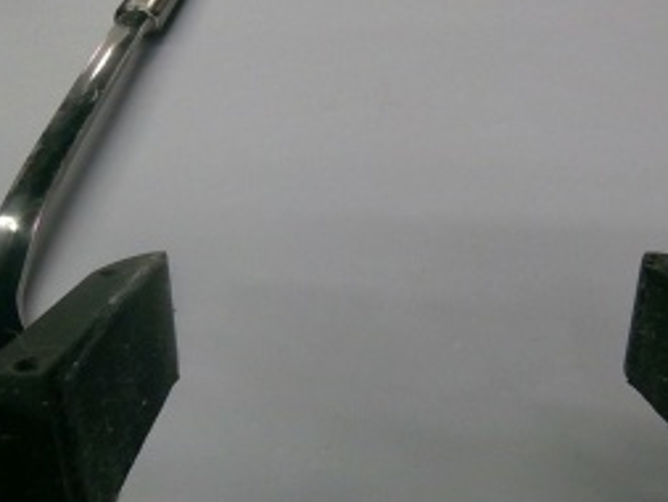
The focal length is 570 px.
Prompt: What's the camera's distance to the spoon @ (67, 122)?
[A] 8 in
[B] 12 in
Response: A

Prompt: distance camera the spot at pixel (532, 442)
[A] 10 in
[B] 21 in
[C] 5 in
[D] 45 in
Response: C

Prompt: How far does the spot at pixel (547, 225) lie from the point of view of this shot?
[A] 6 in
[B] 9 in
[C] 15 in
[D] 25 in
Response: A

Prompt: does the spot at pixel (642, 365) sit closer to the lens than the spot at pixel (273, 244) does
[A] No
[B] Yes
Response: B

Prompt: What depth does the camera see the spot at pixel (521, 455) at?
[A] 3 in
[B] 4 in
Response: B

